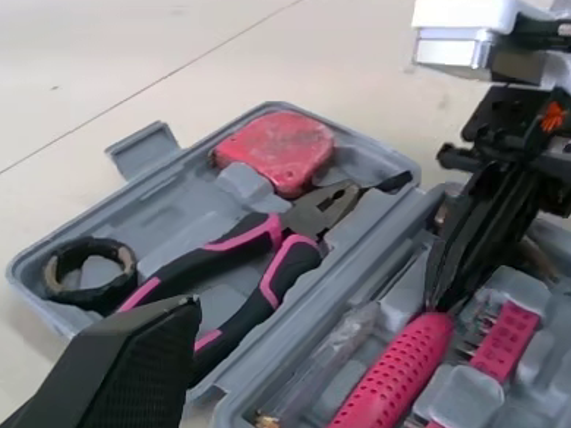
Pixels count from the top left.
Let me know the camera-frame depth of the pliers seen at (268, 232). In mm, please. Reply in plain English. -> The range from the camera to the pliers seen at (268, 232) is 290 millimeters.
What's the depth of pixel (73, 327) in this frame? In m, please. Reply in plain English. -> Pixel (73, 327) has a depth from the camera of 0.250 meters.
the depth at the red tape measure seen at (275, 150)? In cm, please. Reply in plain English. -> The red tape measure seen at (275, 150) lies at roughly 34.2 centimeters from the camera.
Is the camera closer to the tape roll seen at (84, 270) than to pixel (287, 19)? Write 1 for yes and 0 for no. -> 1
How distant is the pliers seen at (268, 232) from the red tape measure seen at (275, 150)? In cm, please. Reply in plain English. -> In the real scene, the red tape measure seen at (275, 150) and the pliers seen at (268, 232) are separated by 6.9 centimeters, point to point.
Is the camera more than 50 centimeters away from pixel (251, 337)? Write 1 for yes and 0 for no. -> 0
